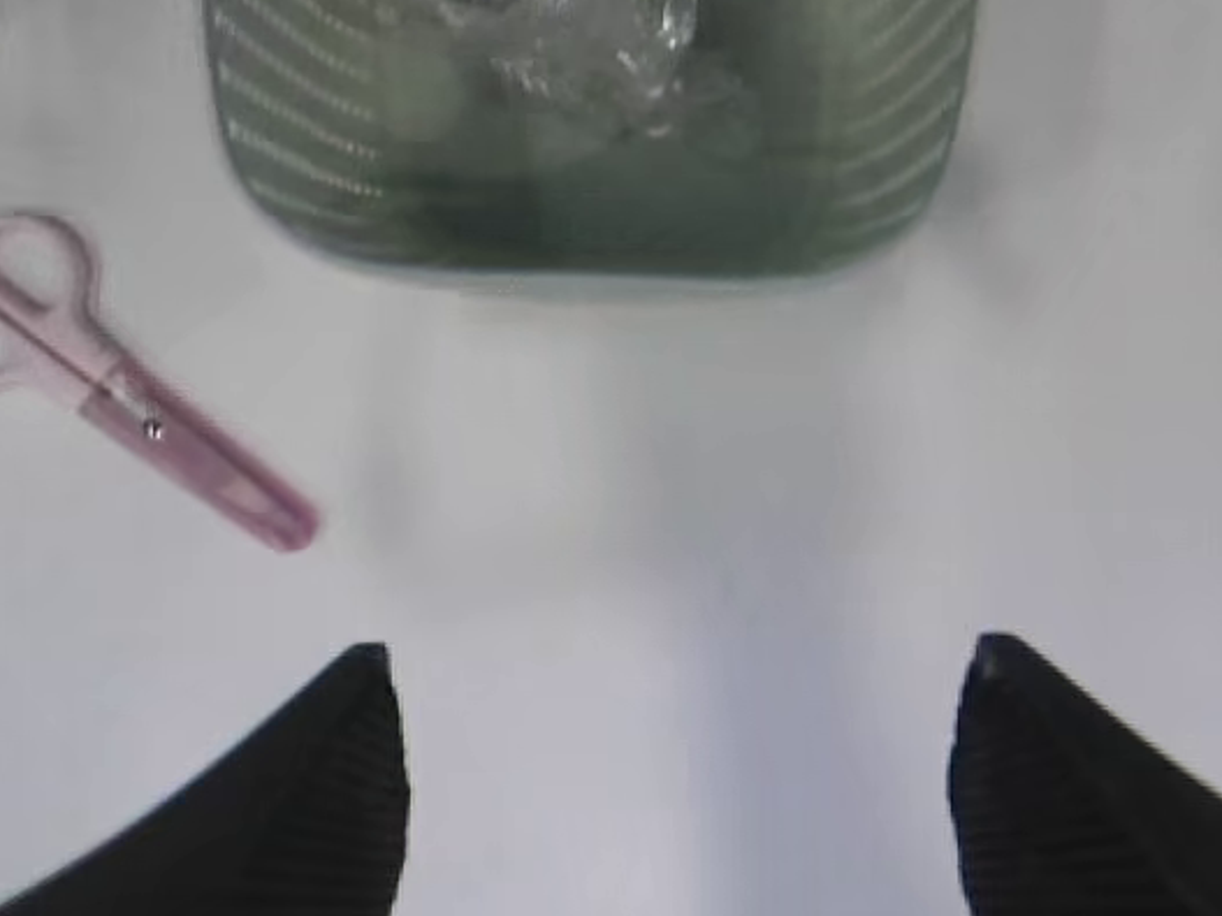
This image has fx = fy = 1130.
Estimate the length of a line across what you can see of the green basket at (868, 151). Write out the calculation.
True size ≈ 14.5 cm
Edge pixels: (214, 98), (963, 98)
Apparent size = 963 - 214 = 749 px
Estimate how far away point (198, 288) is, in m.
0.311
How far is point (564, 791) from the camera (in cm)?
30.8
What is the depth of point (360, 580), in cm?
30.9
